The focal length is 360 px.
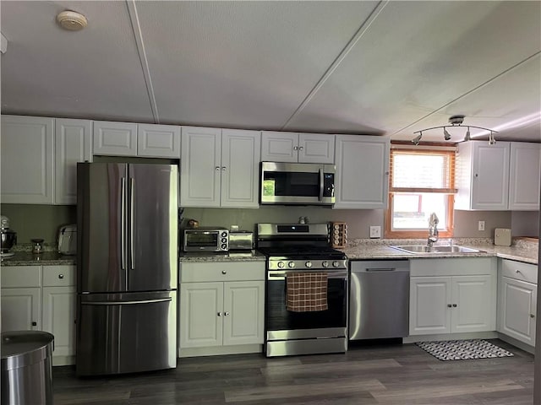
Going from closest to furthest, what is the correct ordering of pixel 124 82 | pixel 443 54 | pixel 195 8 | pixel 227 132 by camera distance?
pixel 195 8 < pixel 443 54 < pixel 124 82 < pixel 227 132

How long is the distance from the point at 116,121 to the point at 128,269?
1362 millimetres

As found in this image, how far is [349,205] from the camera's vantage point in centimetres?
368

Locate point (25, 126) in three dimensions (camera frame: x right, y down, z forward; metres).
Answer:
(-2.10, -0.65, 3.07)

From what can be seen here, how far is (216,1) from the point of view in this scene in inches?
58.8

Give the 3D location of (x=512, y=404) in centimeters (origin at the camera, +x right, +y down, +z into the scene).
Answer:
(171, 143, 253)

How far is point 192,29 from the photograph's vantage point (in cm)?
171

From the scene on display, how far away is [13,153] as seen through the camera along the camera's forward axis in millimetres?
3059

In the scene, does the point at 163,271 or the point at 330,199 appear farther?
the point at 330,199

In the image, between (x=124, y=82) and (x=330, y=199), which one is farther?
(x=330, y=199)

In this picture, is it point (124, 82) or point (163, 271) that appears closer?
point (124, 82)

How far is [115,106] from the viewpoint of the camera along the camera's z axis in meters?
2.89

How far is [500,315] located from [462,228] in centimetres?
106

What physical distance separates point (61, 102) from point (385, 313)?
335cm

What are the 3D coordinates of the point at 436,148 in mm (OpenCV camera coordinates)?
(1933, -634, 4172)

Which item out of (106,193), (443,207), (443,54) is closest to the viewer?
(443,54)

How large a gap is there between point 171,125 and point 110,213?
1068 mm

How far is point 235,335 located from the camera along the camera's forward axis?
3203 millimetres

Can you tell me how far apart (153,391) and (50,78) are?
2297 millimetres

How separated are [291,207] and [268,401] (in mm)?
1929

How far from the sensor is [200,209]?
3707 millimetres

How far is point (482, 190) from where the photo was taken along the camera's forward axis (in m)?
3.96

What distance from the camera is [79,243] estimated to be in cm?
280
